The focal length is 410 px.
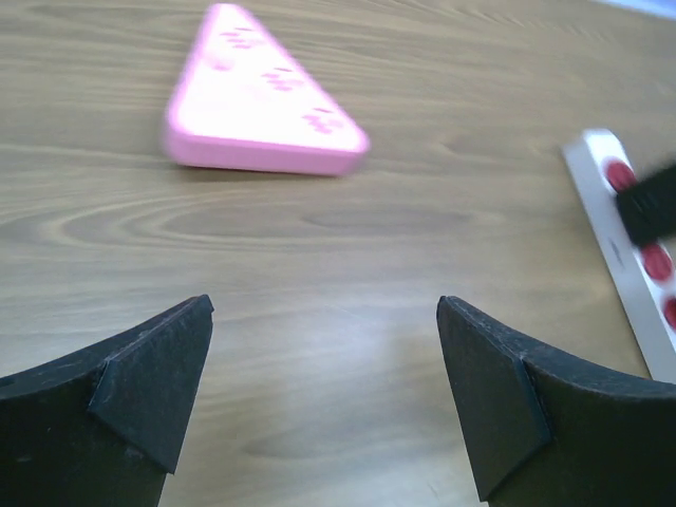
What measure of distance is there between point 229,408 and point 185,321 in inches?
5.53

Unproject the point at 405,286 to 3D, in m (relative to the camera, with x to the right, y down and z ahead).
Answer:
(0.048, 0.020, 0.311)

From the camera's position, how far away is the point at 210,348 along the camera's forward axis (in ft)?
0.84

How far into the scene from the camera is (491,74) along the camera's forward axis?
0.42 m

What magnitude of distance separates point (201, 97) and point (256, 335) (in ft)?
0.50

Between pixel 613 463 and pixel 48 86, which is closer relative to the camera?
pixel 613 463

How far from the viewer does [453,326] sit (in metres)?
0.13

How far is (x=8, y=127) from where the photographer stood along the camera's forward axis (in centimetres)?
25.7

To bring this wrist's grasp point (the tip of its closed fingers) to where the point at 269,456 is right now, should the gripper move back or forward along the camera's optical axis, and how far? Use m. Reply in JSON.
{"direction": "forward", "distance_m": 0.097}

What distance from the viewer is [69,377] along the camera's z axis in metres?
0.08

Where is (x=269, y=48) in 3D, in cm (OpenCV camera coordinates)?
(-5.2, -15.6, 30.2)

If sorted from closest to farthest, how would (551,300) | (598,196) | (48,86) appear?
(48,86)
(551,300)
(598,196)

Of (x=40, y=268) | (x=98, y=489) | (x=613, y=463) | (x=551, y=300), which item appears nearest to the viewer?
(x=613, y=463)

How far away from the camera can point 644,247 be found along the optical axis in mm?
351

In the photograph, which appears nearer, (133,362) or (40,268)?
(133,362)

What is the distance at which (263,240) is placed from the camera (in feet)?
0.94

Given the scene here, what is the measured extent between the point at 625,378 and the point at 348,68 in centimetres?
34.6

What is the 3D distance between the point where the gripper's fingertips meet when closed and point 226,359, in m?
0.13

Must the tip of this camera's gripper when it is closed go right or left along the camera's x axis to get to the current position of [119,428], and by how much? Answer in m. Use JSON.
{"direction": "left", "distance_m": 0.043}

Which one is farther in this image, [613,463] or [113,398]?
[113,398]

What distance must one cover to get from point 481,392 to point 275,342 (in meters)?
0.18

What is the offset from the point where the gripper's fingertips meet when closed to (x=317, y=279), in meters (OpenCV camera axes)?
(-0.011, -0.002, 0.141)

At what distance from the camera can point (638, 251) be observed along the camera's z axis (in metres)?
0.36

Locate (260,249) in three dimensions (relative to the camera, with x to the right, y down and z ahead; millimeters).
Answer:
(-55, -7, 285)

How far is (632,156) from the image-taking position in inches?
17.82

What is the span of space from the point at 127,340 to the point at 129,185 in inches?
7.92

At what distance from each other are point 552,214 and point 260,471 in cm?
33.0
